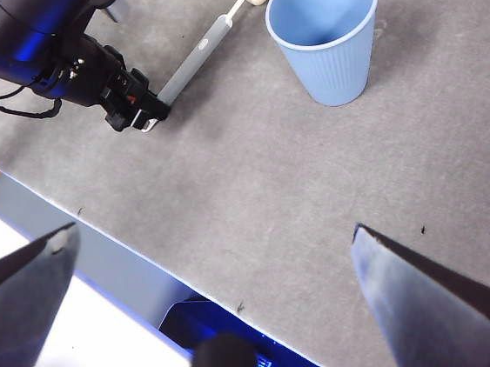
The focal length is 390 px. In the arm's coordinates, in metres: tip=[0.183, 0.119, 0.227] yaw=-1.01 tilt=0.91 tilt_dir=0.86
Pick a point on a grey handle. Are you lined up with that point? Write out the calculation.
Grey handle: pixel (222, 25)
Where the gripper would land, going straight down: (310, 309)
Error right in the picture ≈ -0.062 m
Error up in the picture ≈ 0.293 m
Picture right, in the arm's axes = (cos(yaw), sin(yaw)) = (cos(-1.01), sin(-1.01)) = (0.532, -0.847)
Picture up, in the arm's axes = (-sin(yaw), cos(yaw)) = (0.847, 0.532)
Move = error right × picture right + error up × picture up = -0.062 × (0.532, -0.847) + 0.293 × (0.847, 0.532) = (0.215, 0.208) m
Target = tip + move = (0.183, 0.119) + (0.215, 0.208) = (0.398, 0.327) m
Length of the move = √(0.215² + 0.208²) = 0.299 m
Lined up (within 0.02 m)? 0.299 ≥ 0.02, so no
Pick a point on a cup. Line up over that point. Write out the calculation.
Cup: pixel (320, 14)
Where the gripper would land, going straight down: (310, 309)
Error right in the picture ≈ 0.043 m
Error up in the picture ≈ 0.236 m
Picture right, in the arm's axes = (cos(yaw), sin(yaw)) = (cos(-1.01), sin(-1.01)) = (0.532, -0.847)
Picture up, in the arm's axes = (-sin(yaw), cos(yaw)) = (0.847, 0.532)
Move = error right × picture right + error up × picture up = 0.043 × (0.532, -0.847) + 0.236 × (0.847, 0.532) = (0.223, 0.089) m
Target = tip + move = (0.183, 0.119) + (0.223, 0.089) = (0.406, 0.208) m
Length of the move = √(0.223² + 0.089²) = 0.240 m
Already lined up (within 0.02 m)? 0.240 ≥ 0.02, so no
